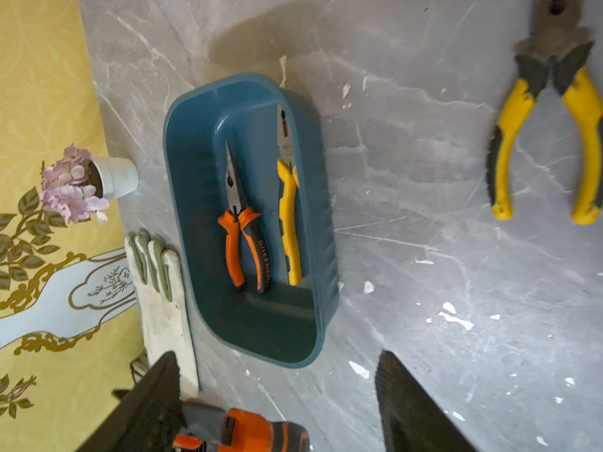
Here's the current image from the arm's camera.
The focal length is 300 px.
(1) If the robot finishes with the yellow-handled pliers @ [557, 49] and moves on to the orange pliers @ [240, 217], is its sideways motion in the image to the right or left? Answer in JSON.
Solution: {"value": "left"}
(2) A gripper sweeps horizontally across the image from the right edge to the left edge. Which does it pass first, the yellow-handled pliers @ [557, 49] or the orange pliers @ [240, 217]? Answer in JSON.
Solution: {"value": "the yellow-handled pliers"}
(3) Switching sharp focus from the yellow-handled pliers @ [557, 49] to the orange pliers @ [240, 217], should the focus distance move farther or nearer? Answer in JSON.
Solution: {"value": "farther"}
